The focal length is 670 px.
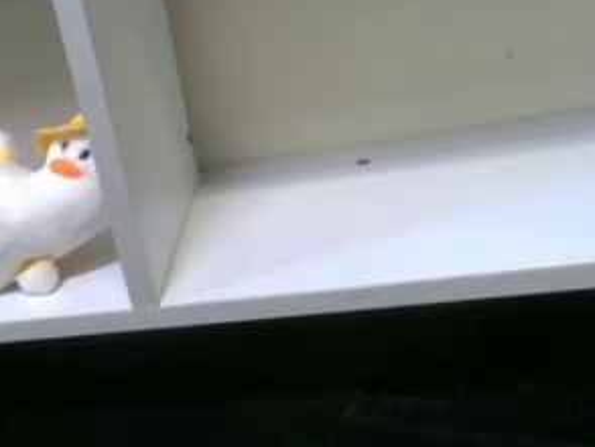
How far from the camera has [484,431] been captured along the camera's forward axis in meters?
0.32

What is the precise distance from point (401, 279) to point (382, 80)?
201 mm

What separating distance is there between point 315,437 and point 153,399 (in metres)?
0.10

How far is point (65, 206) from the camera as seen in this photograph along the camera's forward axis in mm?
323

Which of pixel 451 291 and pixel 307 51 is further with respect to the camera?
pixel 307 51

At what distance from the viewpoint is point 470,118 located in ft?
1.62

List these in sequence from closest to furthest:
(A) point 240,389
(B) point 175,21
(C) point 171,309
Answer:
(C) point 171,309
(A) point 240,389
(B) point 175,21

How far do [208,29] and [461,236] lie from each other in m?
0.22

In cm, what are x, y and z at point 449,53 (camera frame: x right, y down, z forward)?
(9.5, -10.9, 47.3)

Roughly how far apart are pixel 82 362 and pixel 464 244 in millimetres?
229

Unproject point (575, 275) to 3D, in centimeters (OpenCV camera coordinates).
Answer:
(11.8, 2.4, 31.6)

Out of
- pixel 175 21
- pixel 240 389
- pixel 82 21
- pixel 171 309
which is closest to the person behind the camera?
pixel 82 21

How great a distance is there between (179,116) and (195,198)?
5.3 cm

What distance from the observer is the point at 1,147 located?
13.64 inches

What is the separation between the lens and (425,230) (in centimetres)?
35.8

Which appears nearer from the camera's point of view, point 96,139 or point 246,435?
point 96,139

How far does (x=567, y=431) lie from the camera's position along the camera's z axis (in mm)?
318

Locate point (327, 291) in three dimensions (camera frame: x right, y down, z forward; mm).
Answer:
(13, 31, 311)

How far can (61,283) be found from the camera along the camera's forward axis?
338mm

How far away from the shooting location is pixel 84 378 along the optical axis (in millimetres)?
379

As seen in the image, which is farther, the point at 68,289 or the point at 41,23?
the point at 41,23

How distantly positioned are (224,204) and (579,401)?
21.6 cm

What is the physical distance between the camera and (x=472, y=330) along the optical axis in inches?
15.25
